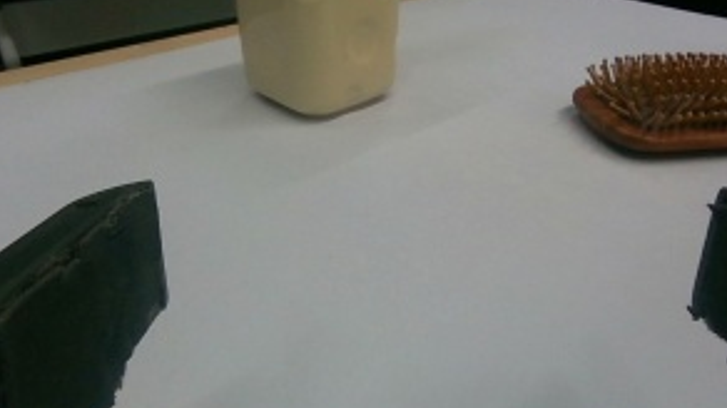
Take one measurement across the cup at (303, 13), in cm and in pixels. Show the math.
Real size ~ 9.9 cm
Edge pixels: (237, 13), (397, 13)
Size in the image = 397 - 237 = 160 px
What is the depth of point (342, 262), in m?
0.224
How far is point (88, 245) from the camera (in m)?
0.072
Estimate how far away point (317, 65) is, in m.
0.315
